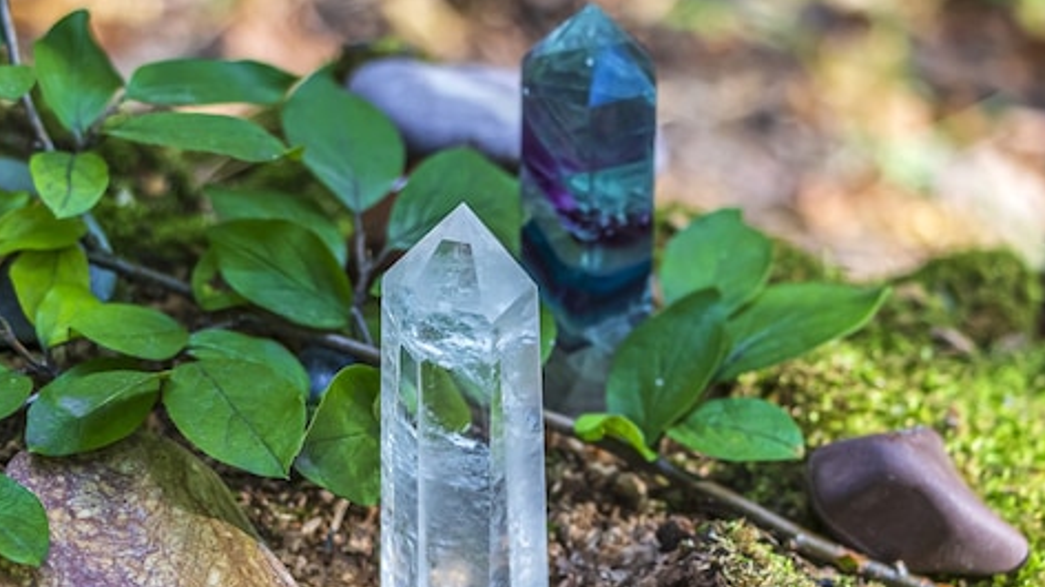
1. How far away does the clear quartz crystal point at (463, 448) sit from the point where this was shot?
About 32.1 centimeters
2. I need to know which of the purple crystal wand at (590, 196) and the spot at (381, 85) is farther from the camera.
The spot at (381, 85)
3. Compute the norm of the vector from the spot at (381, 85) to the small brown pebble at (911, 506).
About 16.1 centimeters
4. What's the depth to the small brown pebble at (911, 506)?
About 36.2 centimeters
5. What's the depth to the spot at (423, 397)?
About 31.9 centimeters
